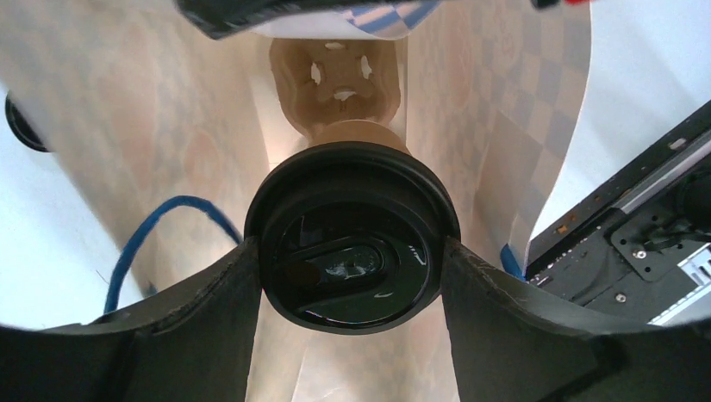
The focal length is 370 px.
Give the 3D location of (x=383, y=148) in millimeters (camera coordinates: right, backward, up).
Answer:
(10, -134, 19)

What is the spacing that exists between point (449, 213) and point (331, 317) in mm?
63

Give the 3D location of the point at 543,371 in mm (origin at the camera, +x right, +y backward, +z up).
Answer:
(34, -67, -31)

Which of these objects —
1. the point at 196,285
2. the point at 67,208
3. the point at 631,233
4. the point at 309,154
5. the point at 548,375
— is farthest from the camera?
the point at 67,208

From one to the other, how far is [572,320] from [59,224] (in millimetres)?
618

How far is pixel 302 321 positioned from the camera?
0.148 meters

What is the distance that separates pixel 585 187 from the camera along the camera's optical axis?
41.2 centimetres

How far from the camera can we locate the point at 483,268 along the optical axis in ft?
0.356

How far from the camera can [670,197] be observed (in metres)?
0.394

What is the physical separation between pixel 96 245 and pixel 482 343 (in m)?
0.551

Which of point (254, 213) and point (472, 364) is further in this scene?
point (254, 213)

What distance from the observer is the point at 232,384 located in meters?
0.107

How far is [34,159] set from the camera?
497 mm

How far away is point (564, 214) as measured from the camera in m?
0.418

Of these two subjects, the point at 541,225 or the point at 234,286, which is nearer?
the point at 234,286

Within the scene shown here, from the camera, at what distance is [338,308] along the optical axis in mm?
147

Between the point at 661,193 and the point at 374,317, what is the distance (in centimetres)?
41.2

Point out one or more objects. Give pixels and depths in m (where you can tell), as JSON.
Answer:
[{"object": "blue bag handle", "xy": [141, 231]}, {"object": "takeout coffee", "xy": [360, 133]}, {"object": "brown pulp tray", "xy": [334, 75], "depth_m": 0.210}, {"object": "black lid", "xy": [352, 252], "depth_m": 0.140}]
